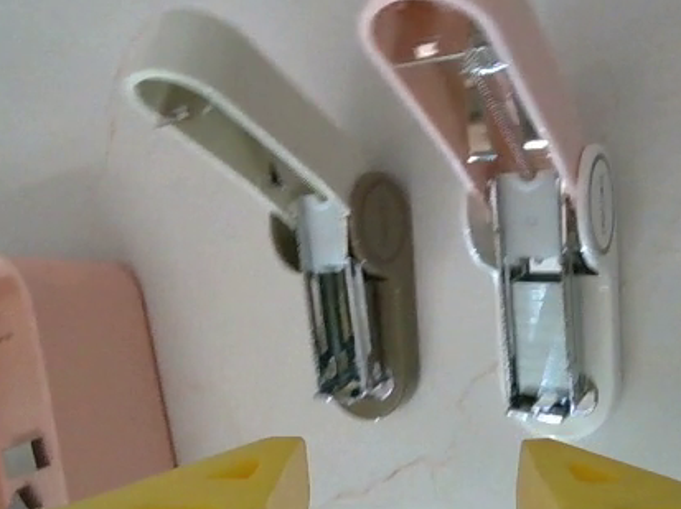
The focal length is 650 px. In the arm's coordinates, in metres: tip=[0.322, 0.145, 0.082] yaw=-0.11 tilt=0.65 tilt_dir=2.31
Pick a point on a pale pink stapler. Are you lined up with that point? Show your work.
Pale pink stapler: at (452, 38)
Spot straight below the gripper: (537, 379)
Error right in the picture ≈ -0.001 m
Error up in the picture ≈ 0.064 m
Picture right, in the arm's axes = (cos(yaw), sin(yaw)) = (cos(-0.11), sin(-0.11)) = (0.994, -0.110)
Picture up, in the arm's axes = (-sin(yaw), cos(yaw)) = (0.110, 0.994)
Move = error right · picture right + error up · picture up = -0.001 · (0.994, -0.110) + 0.064 · (0.110, 0.994) = (0.006, 0.064) m
Target = tip + move = (0.322, 0.145) + (0.006, 0.064) = (0.328, 0.209) m
Length of the move = √(0.006² + 0.064²) = 0.064 m
Lined up (within 0.02 m)? 0.064 ≥ 0.02, so no
